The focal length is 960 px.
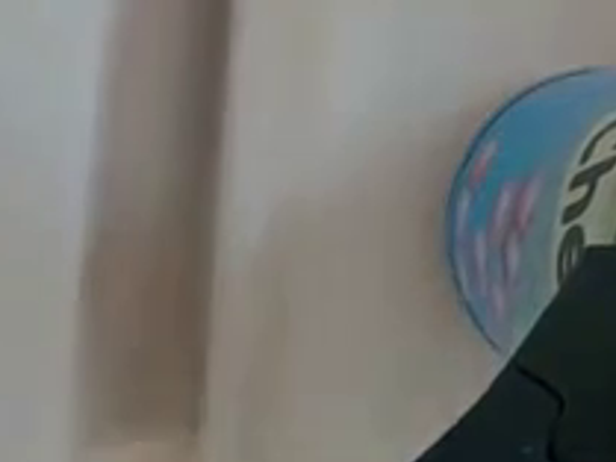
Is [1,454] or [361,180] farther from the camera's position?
[1,454]

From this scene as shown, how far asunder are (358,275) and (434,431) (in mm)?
36

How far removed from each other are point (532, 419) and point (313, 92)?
5.15 inches

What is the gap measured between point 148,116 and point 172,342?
0.171ft

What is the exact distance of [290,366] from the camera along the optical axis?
0.19 metres

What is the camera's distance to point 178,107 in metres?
0.23

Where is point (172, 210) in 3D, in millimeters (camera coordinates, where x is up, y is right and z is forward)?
(5, -29, 229)

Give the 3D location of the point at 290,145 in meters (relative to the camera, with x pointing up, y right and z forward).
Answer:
(0.017, -0.003, 0.188)

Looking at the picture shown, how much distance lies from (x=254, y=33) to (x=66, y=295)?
0.08 m

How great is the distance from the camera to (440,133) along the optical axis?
192 mm

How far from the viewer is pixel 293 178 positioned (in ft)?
0.62

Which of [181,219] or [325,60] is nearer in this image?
[325,60]

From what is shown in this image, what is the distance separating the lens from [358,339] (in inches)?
7.58

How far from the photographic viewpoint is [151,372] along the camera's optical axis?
0.760ft

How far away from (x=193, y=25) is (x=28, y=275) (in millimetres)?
66

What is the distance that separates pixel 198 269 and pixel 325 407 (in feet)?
0.18

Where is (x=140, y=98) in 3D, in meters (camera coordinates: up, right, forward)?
(0.030, -0.037, 0.226)

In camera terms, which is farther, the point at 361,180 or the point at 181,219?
the point at 181,219

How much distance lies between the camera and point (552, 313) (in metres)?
0.08

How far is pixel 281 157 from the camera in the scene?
0.19m

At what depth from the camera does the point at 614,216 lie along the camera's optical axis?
11.0 cm
